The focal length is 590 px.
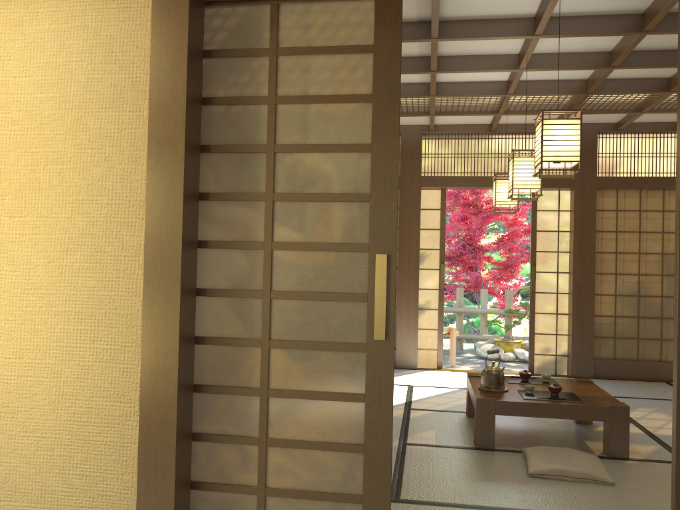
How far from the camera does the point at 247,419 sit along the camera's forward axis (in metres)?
2.18

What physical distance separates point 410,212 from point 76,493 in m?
5.57

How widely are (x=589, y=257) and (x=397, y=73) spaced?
5.54m

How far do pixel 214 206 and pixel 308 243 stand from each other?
0.39 metres

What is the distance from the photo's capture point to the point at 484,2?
13.0ft

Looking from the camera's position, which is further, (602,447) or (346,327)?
(602,447)

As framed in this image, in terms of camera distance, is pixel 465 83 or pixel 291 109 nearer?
pixel 291 109

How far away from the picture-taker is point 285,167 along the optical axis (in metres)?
2.18

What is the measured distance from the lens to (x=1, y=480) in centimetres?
218

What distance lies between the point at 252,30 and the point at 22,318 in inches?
53.8

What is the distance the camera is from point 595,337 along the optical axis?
273 inches

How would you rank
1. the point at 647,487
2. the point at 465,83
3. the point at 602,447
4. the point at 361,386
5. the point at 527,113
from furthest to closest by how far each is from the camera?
the point at 527,113 > the point at 465,83 > the point at 602,447 > the point at 647,487 > the point at 361,386

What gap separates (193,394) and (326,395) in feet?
1.66

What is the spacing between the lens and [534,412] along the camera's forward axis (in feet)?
13.2

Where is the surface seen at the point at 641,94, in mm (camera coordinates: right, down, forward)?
(2887, -1534, 5632)

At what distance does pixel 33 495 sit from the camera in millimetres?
2155

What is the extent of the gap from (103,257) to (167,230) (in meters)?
0.28

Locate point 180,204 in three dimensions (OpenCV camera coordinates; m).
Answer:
(-0.55, -0.17, 2.04)

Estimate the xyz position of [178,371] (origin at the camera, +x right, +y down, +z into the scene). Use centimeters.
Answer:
(-56, 40, 203)

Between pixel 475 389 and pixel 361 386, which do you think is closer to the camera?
pixel 361 386

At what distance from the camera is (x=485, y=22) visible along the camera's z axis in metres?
4.21

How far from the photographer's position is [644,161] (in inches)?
272

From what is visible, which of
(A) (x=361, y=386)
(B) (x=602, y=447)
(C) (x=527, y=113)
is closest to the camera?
(A) (x=361, y=386)
